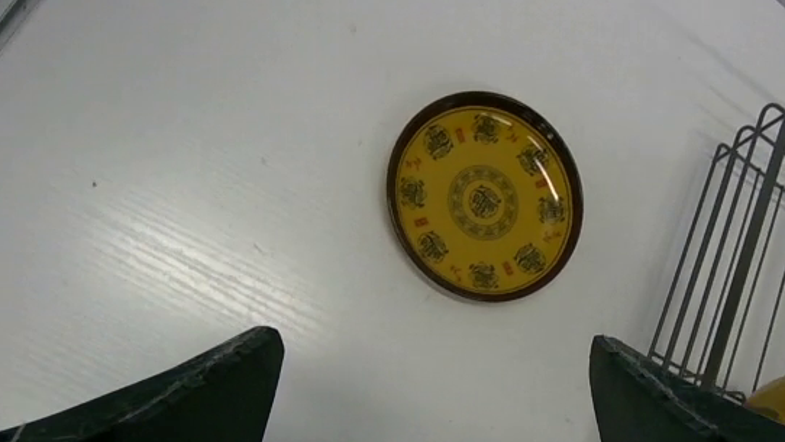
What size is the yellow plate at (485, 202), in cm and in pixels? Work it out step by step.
True size ≈ 14.8 cm
Edges: (484, 93), (484, 300)
Size in the image = 300 - 93 = 207 px
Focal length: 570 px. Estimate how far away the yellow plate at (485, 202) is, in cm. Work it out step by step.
Distance = focal length * true size / size in the image = 570 * 14.8 / 207 = 40.8 cm
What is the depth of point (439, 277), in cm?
38.5
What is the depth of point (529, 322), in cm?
41.7
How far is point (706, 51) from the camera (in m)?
0.499
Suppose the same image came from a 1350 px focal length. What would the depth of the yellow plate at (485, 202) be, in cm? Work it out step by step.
Distance = focal length * true size / size in the image = 1350 * 14.8 / 207 = 96.5 cm
